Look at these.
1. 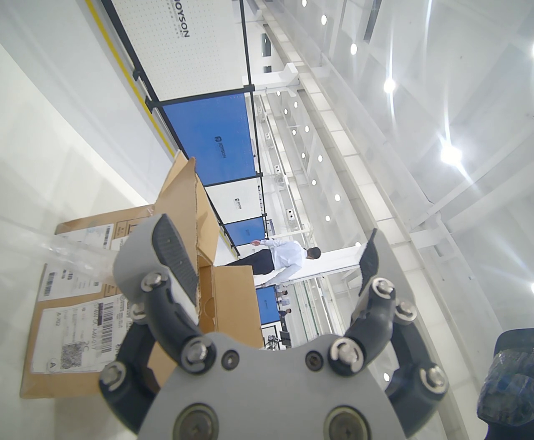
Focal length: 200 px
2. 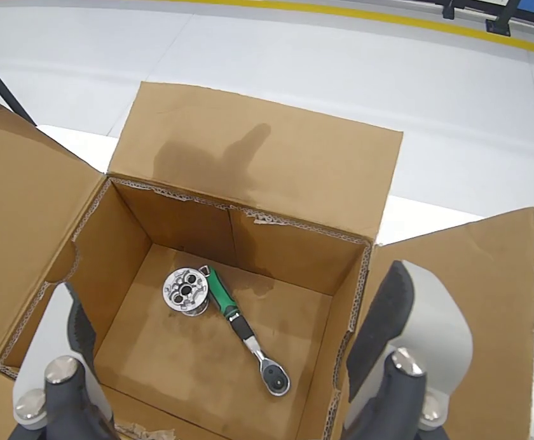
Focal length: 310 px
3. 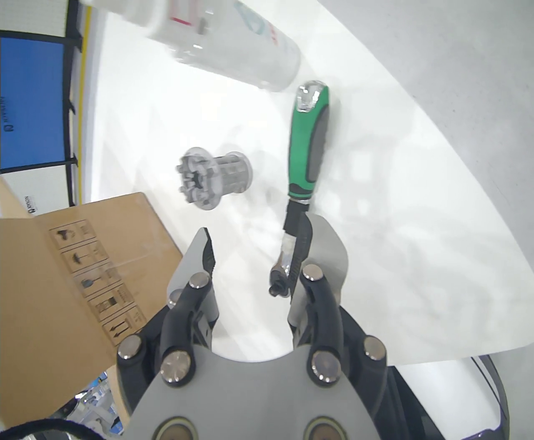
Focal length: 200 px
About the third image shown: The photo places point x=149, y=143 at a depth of 0.3m.
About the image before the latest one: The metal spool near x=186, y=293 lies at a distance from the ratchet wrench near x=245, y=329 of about 0.1m.
